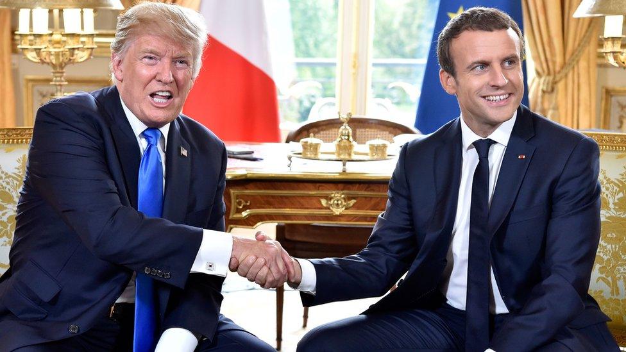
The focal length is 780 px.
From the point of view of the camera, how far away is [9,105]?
18.3 ft

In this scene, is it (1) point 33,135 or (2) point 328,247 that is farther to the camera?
(2) point 328,247

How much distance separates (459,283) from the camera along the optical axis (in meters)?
2.27

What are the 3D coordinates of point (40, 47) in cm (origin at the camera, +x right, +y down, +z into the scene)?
(-147, -69, 420)

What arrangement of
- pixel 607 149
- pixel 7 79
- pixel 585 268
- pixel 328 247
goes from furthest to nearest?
pixel 7 79 > pixel 328 247 > pixel 607 149 > pixel 585 268

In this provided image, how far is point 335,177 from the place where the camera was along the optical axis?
10.0 ft

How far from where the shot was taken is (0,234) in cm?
261

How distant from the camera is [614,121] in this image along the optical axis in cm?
553

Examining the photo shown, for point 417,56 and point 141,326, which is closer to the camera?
point 141,326

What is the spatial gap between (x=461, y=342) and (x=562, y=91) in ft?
11.8

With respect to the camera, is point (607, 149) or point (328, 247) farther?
point (328, 247)

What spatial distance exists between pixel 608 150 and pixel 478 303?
32.3 inches

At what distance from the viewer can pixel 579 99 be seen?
17.6 feet

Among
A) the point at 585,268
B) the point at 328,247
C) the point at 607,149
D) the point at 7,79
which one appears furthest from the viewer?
the point at 7,79

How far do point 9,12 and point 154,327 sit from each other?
13.2 ft

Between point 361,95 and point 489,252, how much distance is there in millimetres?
3910

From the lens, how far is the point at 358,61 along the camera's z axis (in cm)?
593

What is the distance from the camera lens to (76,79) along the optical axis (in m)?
5.70

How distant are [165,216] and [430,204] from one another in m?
0.76

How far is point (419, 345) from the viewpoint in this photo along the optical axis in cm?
215

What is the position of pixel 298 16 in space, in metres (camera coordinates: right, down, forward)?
(-0.11, -1.22, 5.98)

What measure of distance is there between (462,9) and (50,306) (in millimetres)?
3968

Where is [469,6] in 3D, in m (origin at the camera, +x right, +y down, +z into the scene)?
(1.08, -1.17, 5.40)
